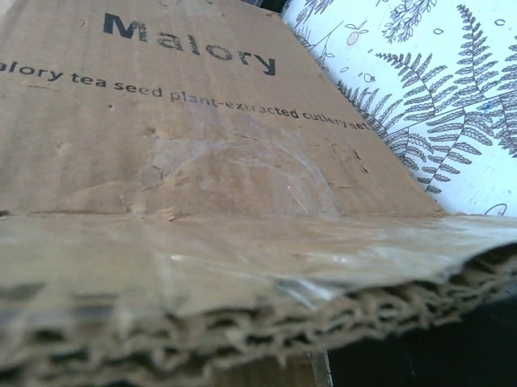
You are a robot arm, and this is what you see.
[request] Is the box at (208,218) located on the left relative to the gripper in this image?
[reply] yes
